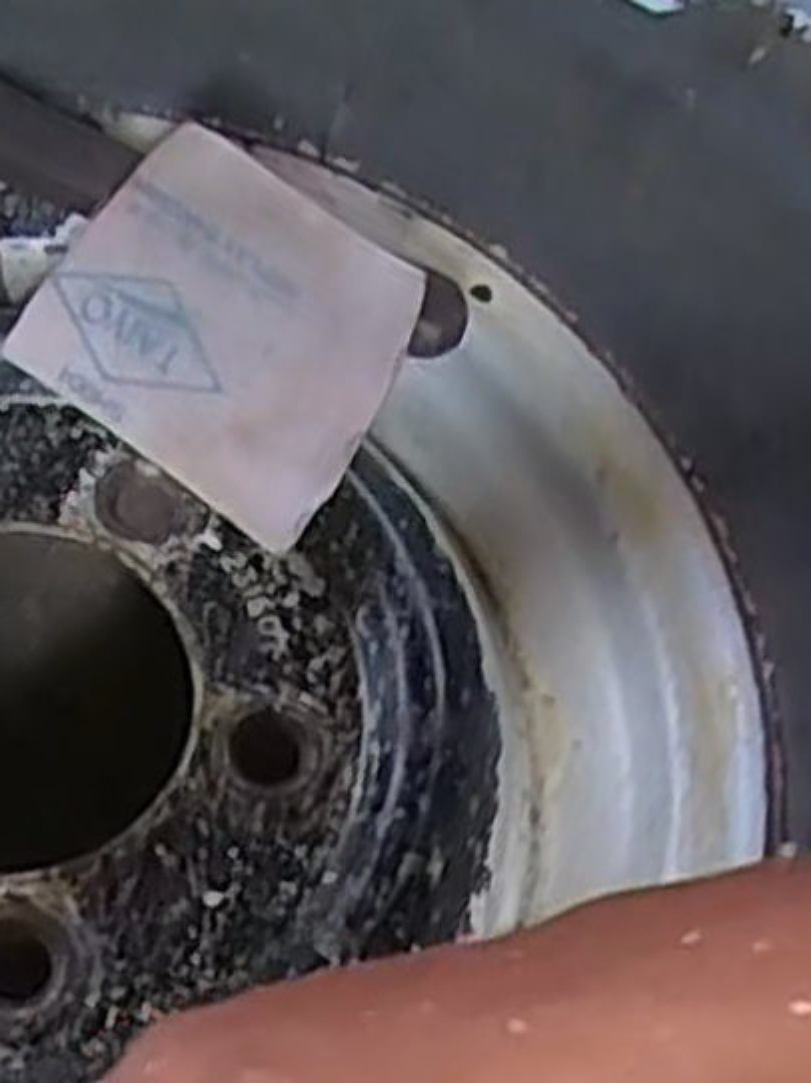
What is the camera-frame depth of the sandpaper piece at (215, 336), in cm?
50.1
